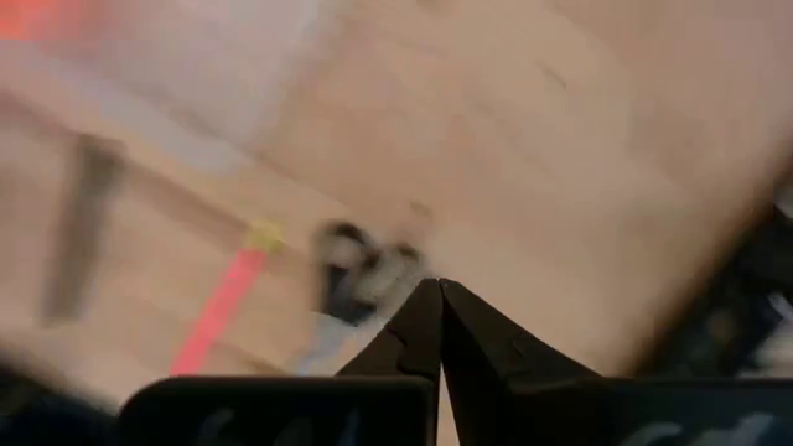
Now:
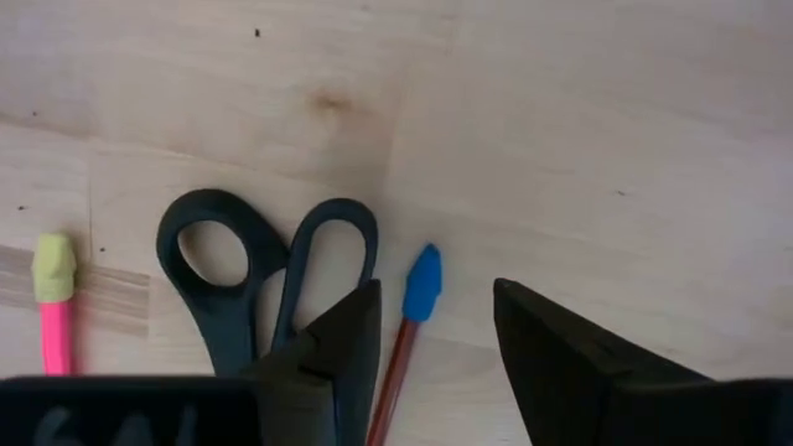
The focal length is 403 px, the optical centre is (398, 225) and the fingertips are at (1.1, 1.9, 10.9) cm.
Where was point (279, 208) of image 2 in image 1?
[377, 238]
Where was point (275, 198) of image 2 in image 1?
[377, 233]
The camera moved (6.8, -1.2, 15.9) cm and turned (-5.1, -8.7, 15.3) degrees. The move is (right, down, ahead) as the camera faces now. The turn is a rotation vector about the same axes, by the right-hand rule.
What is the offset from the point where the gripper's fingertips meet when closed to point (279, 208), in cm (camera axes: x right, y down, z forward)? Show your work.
Same point in image 1: (377, 238)
Lens distortion: small
Corrected for the turn = (377, 238) rotated by (5.1, 8.7, -15.3) degrees = (437, 199)
Parallax in x = 437 − 279 = 158 px
Pixels from centre = 437 − 398 = 39 px
Depth = (focal length × move right − pixels from centre × move ahead) / parallax = (403 × 6.8 − 39 × 15.9) / 158 = (2740.4 − 620.1) / 158 = 2120.3 / 158 = 13.4 cm
Right of the camera = (x − centre x) × depth / focal length = (279 − 398) × 13.4 / 403 = -4.0 cm
Down from the camera = (y − centre y) × depth / focal length = (208 − 225) × 13.4 / 403 = -0.6 cm
Offset = (right, down, depth) − fingertips = (-4.0, -0.6, 13.4) − (1.1, 1.9, 10.9) = (-5.1, -2.5, 2.5) cm
If I closed now, would that point be between the fingertips? no
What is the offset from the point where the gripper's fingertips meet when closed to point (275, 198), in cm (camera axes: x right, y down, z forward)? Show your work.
Same point in image 1: (377, 233)
Lens distortion: small
Corrected for the turn = (377, 233) rotated by (5.1, 8.7, -15.3) degrees = (436, 195)
Parallax in x = 436 − 275 = 161 px
Pixels from centre = 436 − 398 = 38 px
Depth = (focal length × move right − pixels from centre × move ahead) / parallax = (403 × 6.8 − 38 × 15.9) / 161 = (2740.4 − 604.2) / 161 = 2136.2 / 161 = 13.3 cm
Right of the camera = (x − centre x) × depth / focal length = (275 − 398) × 13.3 / 403 = -4.1 cm
Down from the camera = (y − centre y) × depth / focal length = (198 − 225) × 13.3 / 403 = -0.9 cm
Offset = (right, down, depth) − fingertips = (-4.1, -0.9, 13.3) − (1.1, 1.9, 10.9) = (-5.2, -2.8, 2.4) cm
If I closed now, would that point be between the fingertips? no
